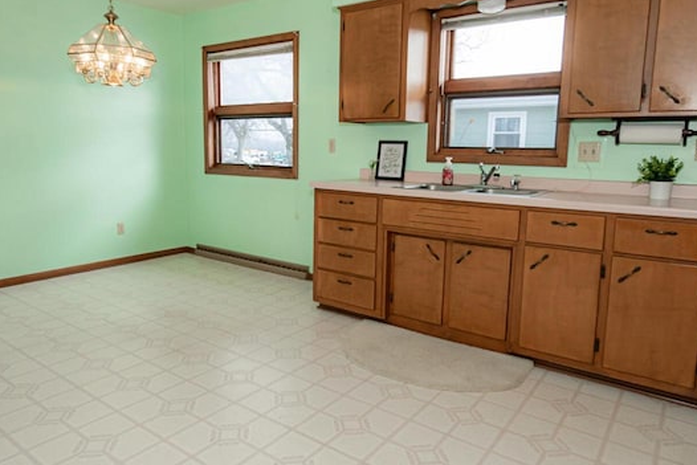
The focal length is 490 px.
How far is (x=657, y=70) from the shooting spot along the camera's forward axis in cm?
248

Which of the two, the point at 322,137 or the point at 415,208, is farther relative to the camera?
the point at 322,137

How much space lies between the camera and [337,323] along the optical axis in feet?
11.1

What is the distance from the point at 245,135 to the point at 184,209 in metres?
1.18

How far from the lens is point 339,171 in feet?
13.5

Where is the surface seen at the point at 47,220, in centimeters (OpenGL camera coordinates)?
(-266, 11, -420)

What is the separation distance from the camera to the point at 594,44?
2618 mm

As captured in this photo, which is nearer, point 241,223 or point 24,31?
point 24,31

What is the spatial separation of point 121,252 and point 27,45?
6.59 ft

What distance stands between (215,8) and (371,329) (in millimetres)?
3561

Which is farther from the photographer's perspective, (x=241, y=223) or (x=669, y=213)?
(x=241, y=223)

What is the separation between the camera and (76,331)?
3.12 metres

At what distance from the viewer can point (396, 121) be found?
335 cm

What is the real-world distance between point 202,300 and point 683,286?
3097mm

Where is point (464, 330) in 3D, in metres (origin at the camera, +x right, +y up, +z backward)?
(0.70, -0.59, -2.99)

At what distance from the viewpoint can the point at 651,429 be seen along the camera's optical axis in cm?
220

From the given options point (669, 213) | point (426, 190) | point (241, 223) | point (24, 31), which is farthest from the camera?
point (241, 223)

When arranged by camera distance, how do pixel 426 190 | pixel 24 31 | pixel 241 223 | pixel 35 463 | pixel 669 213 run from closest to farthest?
pixel 35 463, pixel 669 213, pixel 426 190, pixel 24 31, pixel 241 223

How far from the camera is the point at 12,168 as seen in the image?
3.93 meters

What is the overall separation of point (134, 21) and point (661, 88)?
445 centimetres

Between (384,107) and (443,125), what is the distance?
49 centimetres

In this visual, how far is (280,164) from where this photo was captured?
4.65 metres

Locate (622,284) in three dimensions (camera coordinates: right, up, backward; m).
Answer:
(1.34, -0.25, -2.44)
